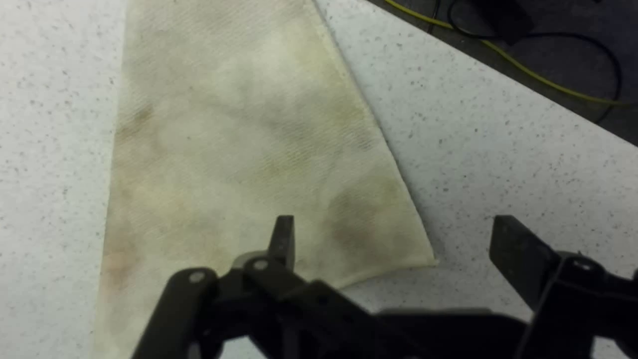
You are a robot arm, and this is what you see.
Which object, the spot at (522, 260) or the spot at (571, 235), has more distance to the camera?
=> The spot at (571, 235).
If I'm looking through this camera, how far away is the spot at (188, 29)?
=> I'd say 192mm.
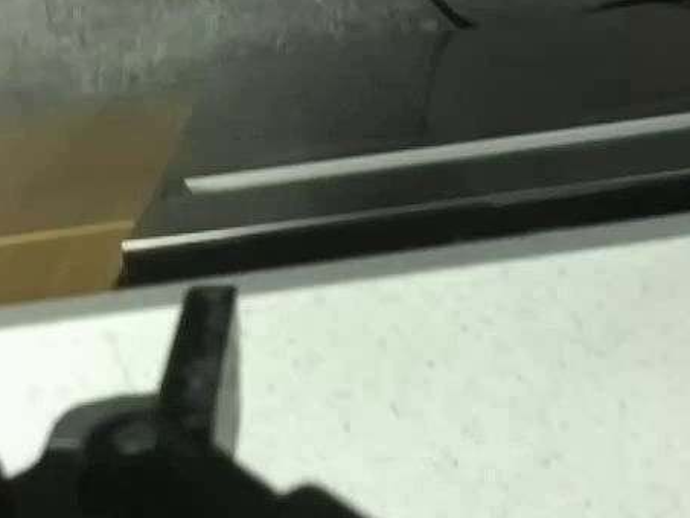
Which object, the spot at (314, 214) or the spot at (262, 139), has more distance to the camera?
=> The spot at (262, 139).
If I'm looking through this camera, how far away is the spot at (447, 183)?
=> I'd say 453mm.
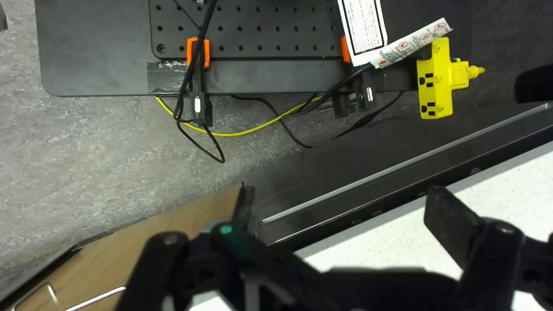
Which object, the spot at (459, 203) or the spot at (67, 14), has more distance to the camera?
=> The spot at (67, 14).
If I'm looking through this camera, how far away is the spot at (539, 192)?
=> I'd say 392mm.
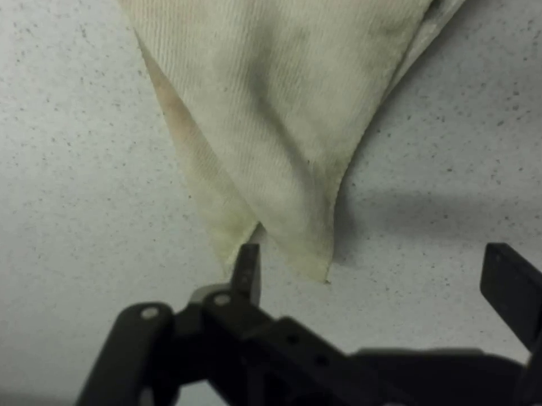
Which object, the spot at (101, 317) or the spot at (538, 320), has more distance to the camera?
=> The spot at (101, 317).
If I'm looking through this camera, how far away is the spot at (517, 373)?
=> I'd say 87mm.
